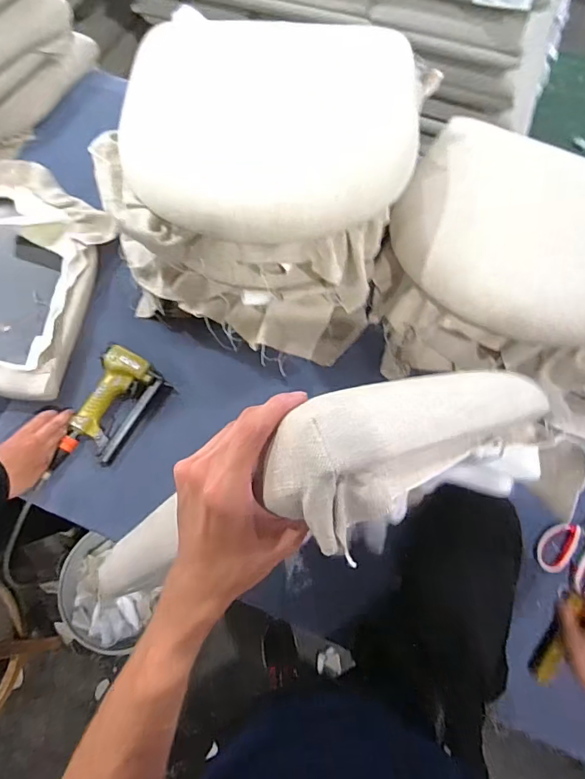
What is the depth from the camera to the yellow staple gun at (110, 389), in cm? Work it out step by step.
Edge pixels: (133, 351), (49, 473)
Actual size parallel to the image plane ≈ 26.8 cm
Size in pixels = sqrt((133 - 49)^2 + (473 - 351)^2) = 148 px
Focal length ≈ 470 px
Distance from the camera = focal length * actual size / size in pixels = 470 * 26.8 / 148 = 85.1 cm
